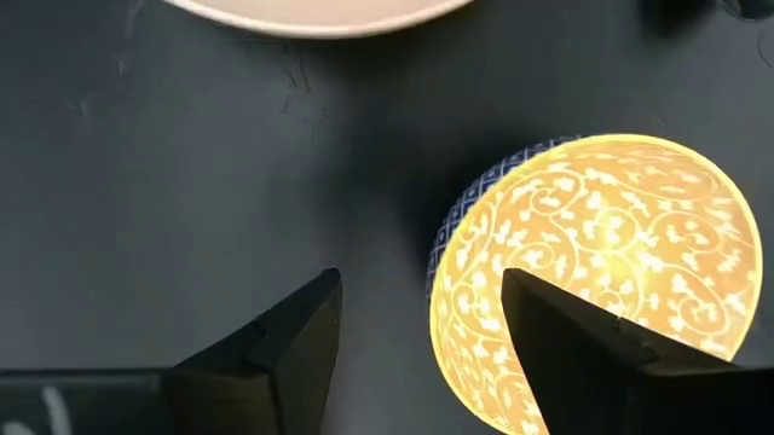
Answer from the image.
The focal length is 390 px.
hand lateral shift for the dish seen at (594, 242) - 8.4 cm to the right
the dish seen at (594, 242) ahead of fingertips along the approach axis - 6.9 cm
